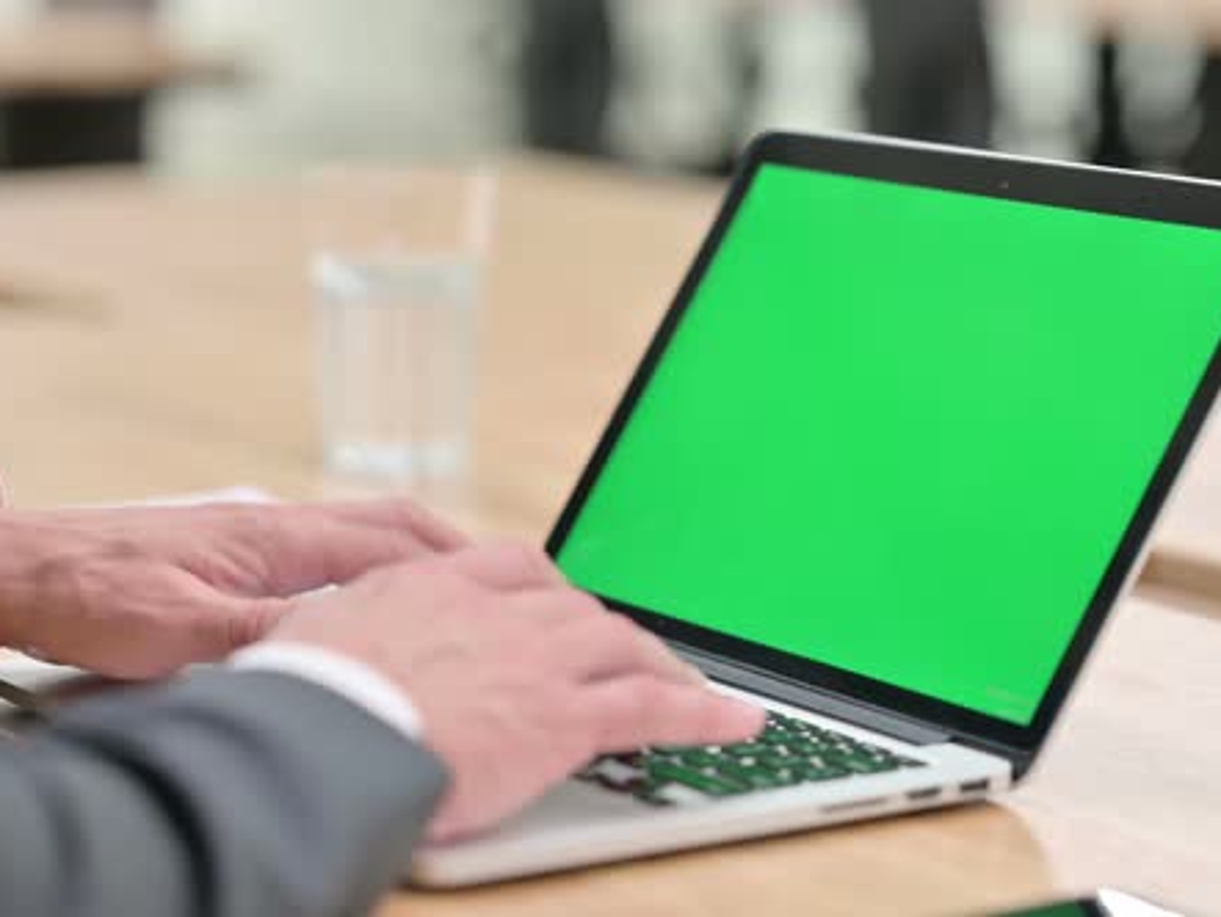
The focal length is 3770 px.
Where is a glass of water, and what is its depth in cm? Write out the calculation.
Pixel: (399, 316)
Endpoints: (393, 481), (401, 169)
Apparent size = √((401 - 393)² + (481 - 169)²) = 312 px
Actual size ≈ 13.6 cm
Depth = focal length × actual size / apparent size = 3770 × 13.6 / 312 = 164.3 cm
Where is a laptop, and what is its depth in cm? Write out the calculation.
Pixel: (893, 473)
Endpoints: (495, 879), (1142, 175)
Apparent size = √((1142 - 495)² + (879 - 175)²) = 956 px
Actual size ≈ 31.5 cm
Depth = focal length × actual size / apparent size = 3770 × 31.5 / 956 = 124.2 cm
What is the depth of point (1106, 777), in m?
1.20
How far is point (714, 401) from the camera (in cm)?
133.0
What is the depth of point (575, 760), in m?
1.09
